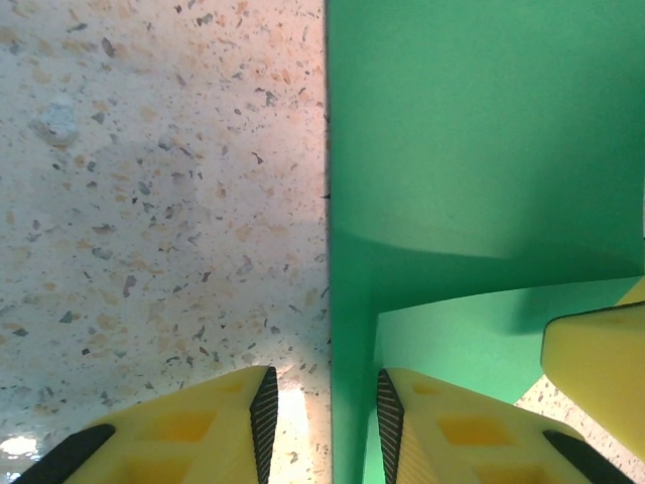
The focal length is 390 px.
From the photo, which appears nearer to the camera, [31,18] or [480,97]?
[31,18]

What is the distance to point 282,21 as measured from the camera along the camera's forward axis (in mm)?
98

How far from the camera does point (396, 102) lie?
11.3cm

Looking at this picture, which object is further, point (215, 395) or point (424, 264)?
point (424, 264)

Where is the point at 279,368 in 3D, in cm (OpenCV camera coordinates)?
(-1.2, 3.5, 10.8)

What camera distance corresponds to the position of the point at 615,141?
0.475 ft

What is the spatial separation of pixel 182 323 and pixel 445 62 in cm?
10.5

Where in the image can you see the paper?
(474, 151)

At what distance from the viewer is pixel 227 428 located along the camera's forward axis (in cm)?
6.4

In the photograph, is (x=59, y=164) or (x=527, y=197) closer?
(x=59, y=164)

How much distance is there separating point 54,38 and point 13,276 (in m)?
0.050

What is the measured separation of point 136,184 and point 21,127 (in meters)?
0.023

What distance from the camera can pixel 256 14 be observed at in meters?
0.096

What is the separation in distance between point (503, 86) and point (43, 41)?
0.124 m

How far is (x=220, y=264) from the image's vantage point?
9.8 centimetres

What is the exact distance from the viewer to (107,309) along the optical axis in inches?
3.48

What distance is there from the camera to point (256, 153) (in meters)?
0.099

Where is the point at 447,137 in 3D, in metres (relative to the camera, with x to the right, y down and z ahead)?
(0.039, -0.032, 0.120)
